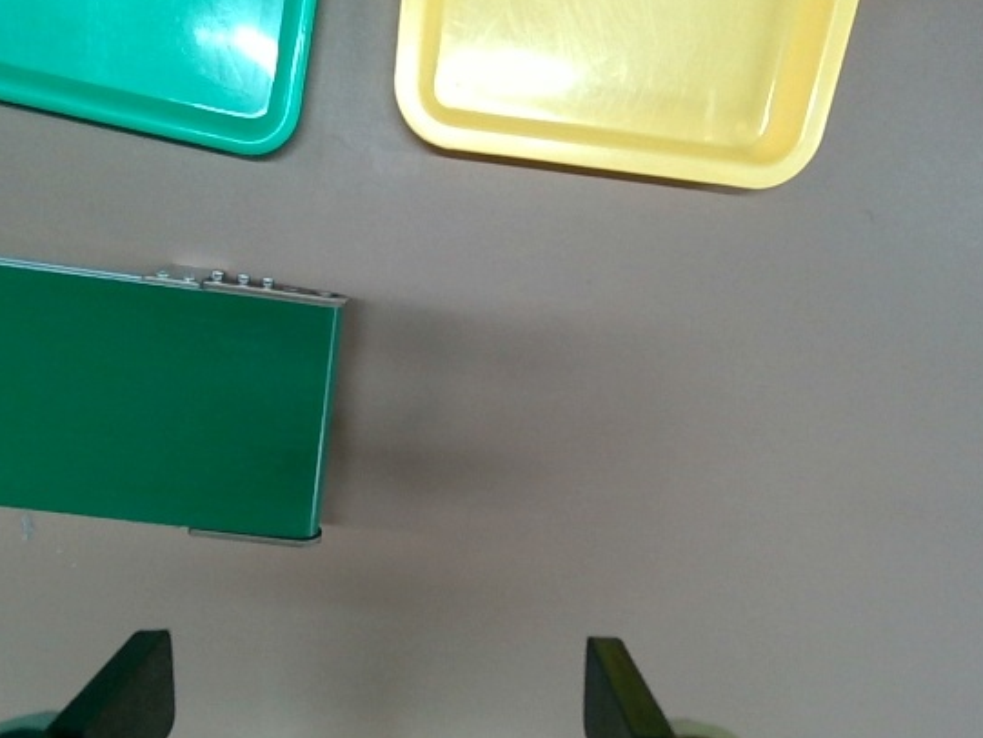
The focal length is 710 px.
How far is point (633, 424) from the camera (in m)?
0.507
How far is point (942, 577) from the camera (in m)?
0.558
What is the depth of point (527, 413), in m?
0.501
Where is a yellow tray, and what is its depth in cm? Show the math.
Location: (627, 59)
Endpoints: (395, 73), (838, 73)
Span in the image = 838 - 395 = 443 px
Physical span ≈ 26.6 cm
Depth = focal length × physical span / span in the image = 710 × 26.6 / 443 = 42.6 cm
